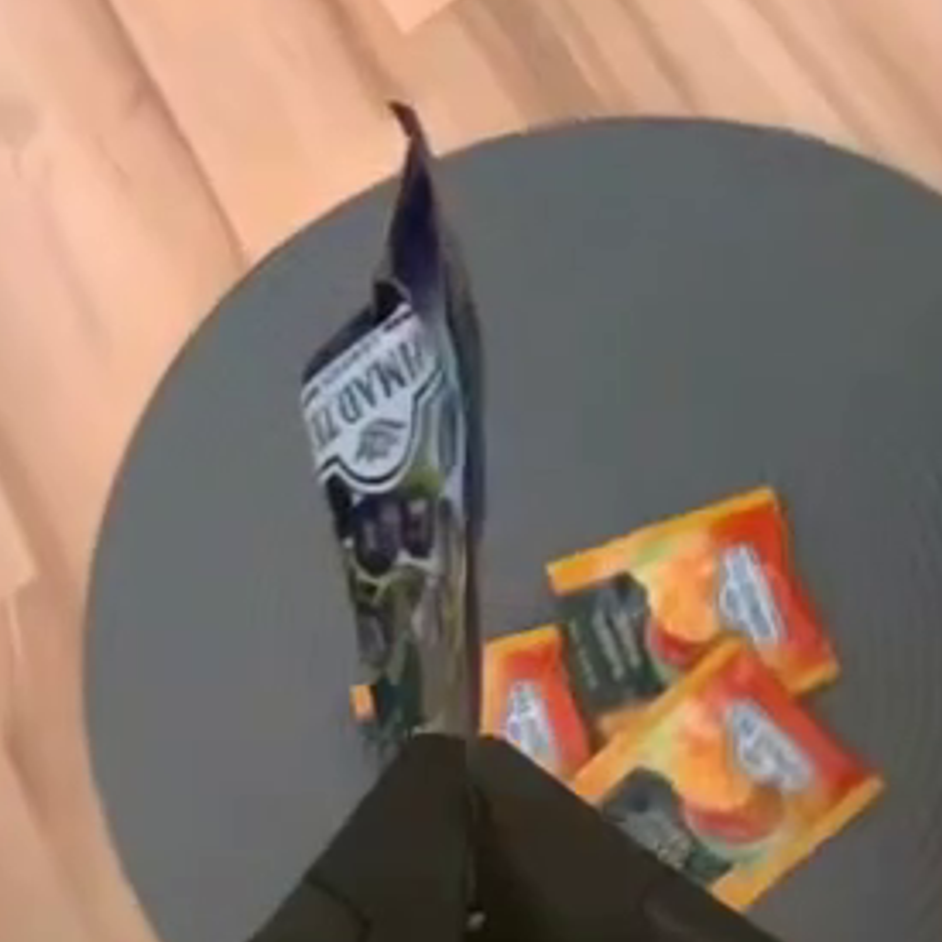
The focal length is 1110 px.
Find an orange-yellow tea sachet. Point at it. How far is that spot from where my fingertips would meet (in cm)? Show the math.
Where the fingertips would meet: at (454, 786), depth ≈ 10.9 cm
Orange-yellow tea sachet: at (724, 782), depth ≈ 35.0 cm
Ahead = object depth - fingertip depth = 35.0 - 10.9 = 24.1 cm
Right of the fingertips ≈ 10.9 cm
Down from the fingertips ≈ 4.0 cm
Distance = √(ahead² + right² + down²) = √(24.1² + 10.9² + 4.0²) = 26.8 cm
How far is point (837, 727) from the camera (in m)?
0.345
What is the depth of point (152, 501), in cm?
43.7
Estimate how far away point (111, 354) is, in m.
0.449
